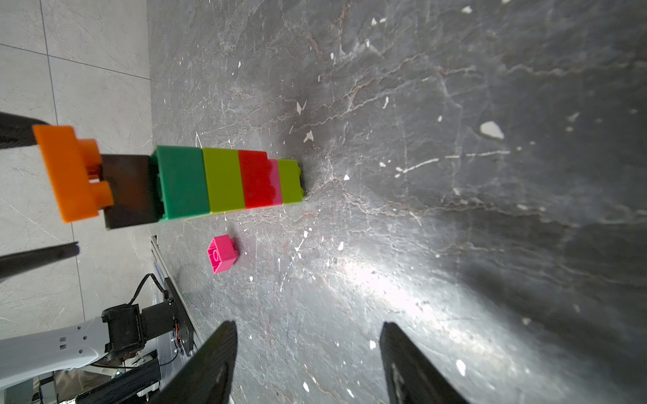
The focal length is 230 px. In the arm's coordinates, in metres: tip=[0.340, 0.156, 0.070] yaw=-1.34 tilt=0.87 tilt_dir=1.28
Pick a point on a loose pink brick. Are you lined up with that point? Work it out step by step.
Loose pink brick: pixel (222, 253)
Spot straight below the gripper: (385, 287)
Gap right in the picture ≈ -0.195 m
Gap up in the picture ≈ -0.018 m, after correcting for the viewing angle (in raw pixels, the point is above the landing spot)
Picture right, in the arm's axes = (cos(yaw), sin(yaw)) = (cos(-1.34), sin(-1.34)) = (0.229, -0.973)
Picture up, in the arm's axes = (-sin(yaw), cos(yaw)) = (0.973, 0.229)
Move = gap right * picture right + gap up * picture up = -0.195 * (0.229, -0.973) + (-0.018) * (0.973, 0.229) = (-0.062, 0.186) m
Target = tip + move = (0.340, 0.156) + (-0.062, 0.186) = (0.278, 0.342) m
Length of the move = sqrt((-0.062)^2 + 0.186^2) = 0.196 m
Lined up (within 0.02 m)? 0.196 >= 0.02, so no
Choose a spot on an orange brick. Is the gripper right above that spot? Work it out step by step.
Orange brick: pixel (70, 171)
Spot straight below the gripper: (385, 287)
Gap right in the picture ≈ -0.055 m
Gap up in the picture ≈ 0.061 m
Picture right, in the arm's axes = (cos(yaw), sin(yaw)) = (cos(-1.34), sin(-1.34)) = (0.229, -0.973)
Picture up, in the arm's axes = (-sin(yaw), cos(yaw)) = (0.973, 0.229)
Move = gap right * picture right + gap up * picture up = -0.055 * (0.229, -0.973) + 0.061 * (0.973, 0.229) = (0.047, 0.067) m
Target = tip + move = (0.340, 0.156) + (0.047, 0.067) = (0.387, 0.223) m
Length of the move = sqrt(0.047^2 + 0.067^2) = 0.082 m
Lined up (within 0.02 m)? 0.082 >= 0.02, so no
